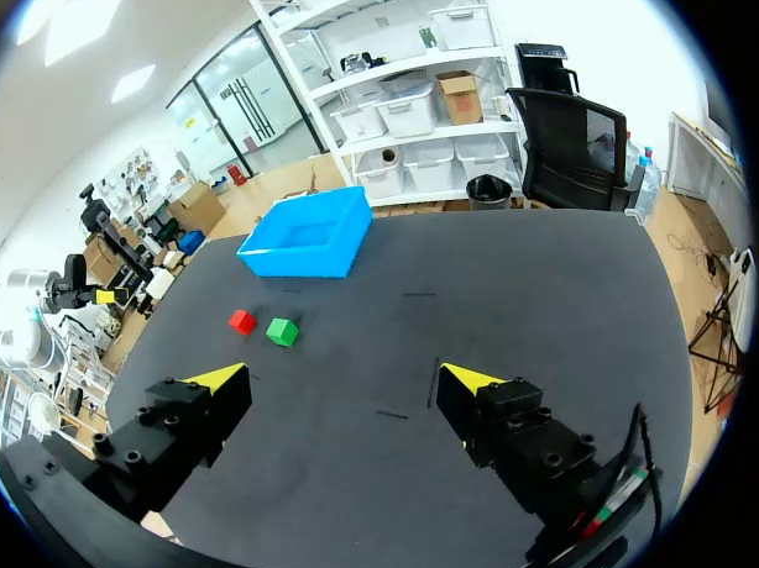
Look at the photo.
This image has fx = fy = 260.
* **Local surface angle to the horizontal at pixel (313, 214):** 84 deg
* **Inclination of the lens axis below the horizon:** 46 deg
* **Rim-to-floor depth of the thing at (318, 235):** 6.9 centimetres
